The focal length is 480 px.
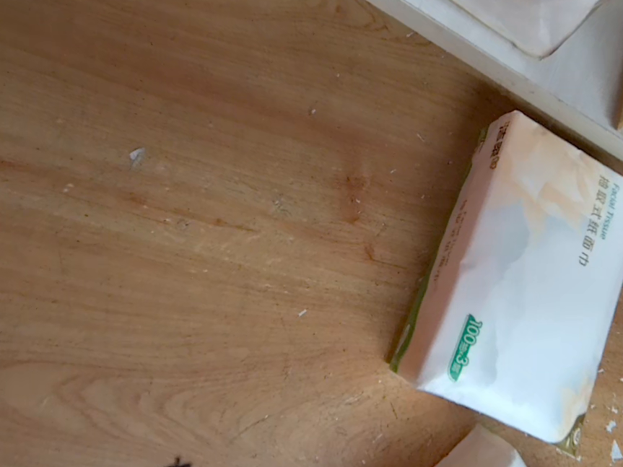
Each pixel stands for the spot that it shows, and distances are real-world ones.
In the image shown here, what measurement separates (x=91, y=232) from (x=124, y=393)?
7.0cm

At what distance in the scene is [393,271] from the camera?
26.2 cm

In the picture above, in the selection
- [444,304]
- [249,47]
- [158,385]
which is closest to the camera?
[444,304]

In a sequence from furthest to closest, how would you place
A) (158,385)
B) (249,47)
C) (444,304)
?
(249,47) → (158,385) → (444,304)

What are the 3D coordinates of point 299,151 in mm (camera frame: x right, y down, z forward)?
(-4, -41, 264)

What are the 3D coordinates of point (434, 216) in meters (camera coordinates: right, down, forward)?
(0.071, -0.009, 0.267)

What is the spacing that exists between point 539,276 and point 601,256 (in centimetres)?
3.8

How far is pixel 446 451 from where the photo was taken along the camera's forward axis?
0.26 metres

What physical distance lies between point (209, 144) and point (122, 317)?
8.5cm

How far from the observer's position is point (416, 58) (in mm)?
276

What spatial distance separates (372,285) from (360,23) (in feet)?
0.46

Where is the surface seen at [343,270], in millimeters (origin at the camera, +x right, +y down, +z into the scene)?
(19, 18, 260)

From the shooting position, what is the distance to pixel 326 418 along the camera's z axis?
0.25 meters

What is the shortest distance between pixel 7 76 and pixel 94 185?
0.06 m

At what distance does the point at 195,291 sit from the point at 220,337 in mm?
24

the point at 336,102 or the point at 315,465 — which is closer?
the point at 315,465

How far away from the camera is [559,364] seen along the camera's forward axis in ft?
0.68

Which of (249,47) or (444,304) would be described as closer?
(444,304)

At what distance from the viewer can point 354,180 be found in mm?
265

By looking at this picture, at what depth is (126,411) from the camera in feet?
0.81

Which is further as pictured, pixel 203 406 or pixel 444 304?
pixel 203 406

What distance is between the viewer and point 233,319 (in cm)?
25.3

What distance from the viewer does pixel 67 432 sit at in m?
0.24
